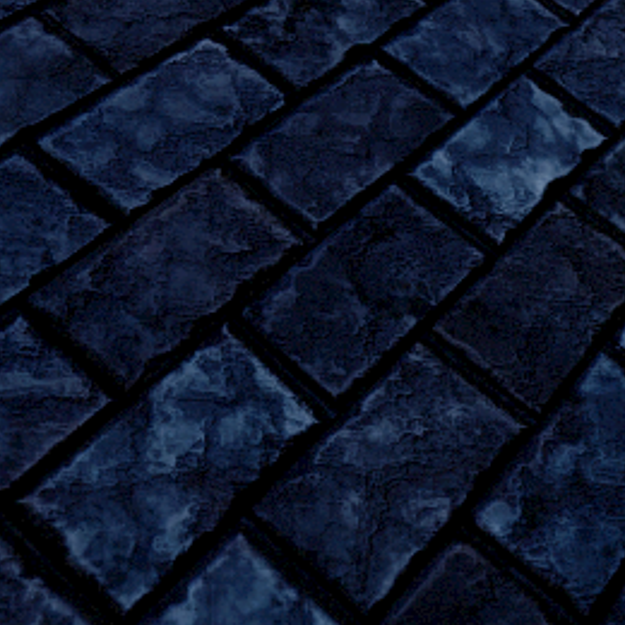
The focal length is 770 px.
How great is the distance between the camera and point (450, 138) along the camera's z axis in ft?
4.25

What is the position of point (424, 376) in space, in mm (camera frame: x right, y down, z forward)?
(137, 91, 1020)

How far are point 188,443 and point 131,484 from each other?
86mm

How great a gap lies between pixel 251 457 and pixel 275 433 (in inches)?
1.8

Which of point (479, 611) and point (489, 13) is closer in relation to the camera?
point (479, 611)

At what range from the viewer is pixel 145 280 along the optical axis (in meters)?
0.98

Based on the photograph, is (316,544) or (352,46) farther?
(352,46)

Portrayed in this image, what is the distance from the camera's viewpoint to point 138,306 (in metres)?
0.96

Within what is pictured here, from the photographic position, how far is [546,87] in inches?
56.3

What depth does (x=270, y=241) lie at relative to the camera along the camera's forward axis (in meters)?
1.08

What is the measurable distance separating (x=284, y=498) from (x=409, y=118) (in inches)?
26.7

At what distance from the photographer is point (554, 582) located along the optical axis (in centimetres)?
90

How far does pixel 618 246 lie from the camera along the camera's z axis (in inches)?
49.5

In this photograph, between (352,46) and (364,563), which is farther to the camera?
(352,46)

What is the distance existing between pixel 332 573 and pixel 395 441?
0.64ft

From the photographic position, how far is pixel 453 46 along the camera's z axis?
1.42m

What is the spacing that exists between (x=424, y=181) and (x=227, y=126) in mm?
299

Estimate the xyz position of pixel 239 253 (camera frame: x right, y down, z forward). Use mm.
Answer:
(-103, -69, 1050)

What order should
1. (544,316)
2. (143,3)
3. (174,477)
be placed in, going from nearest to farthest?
(174,477) < (544,316) < (143,3)

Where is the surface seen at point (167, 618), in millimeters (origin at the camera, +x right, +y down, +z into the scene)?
(-150, 319, 743)

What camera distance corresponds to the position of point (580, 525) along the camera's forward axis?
0.96 meters

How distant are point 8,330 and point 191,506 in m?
0.30

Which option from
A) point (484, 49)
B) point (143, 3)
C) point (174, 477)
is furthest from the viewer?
point (484, 49)
